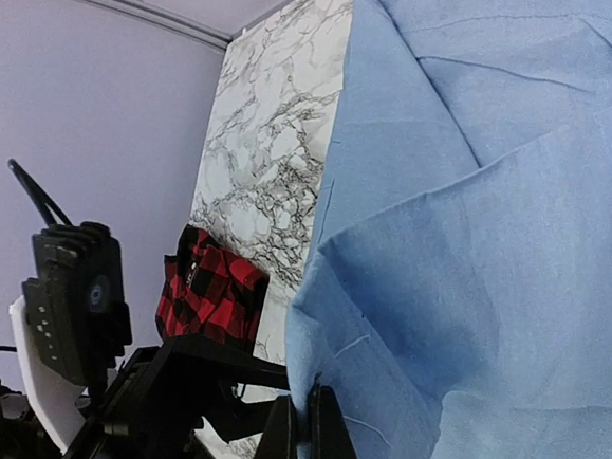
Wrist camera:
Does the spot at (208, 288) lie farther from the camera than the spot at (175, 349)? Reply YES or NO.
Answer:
YES
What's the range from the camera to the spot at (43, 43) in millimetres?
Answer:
Approx. 476 mm
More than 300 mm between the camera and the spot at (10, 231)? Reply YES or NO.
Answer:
YES
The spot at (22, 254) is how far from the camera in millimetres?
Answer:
Approx. 488 mm
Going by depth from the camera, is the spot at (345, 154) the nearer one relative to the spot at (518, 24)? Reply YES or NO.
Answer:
NO
